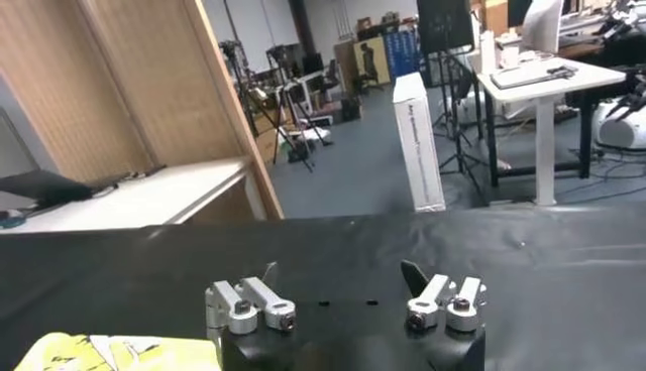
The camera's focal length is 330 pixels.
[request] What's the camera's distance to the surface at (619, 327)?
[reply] 32.2 cm
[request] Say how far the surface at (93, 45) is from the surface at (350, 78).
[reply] 510.7 cm
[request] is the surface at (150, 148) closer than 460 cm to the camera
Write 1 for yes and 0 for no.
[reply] 1
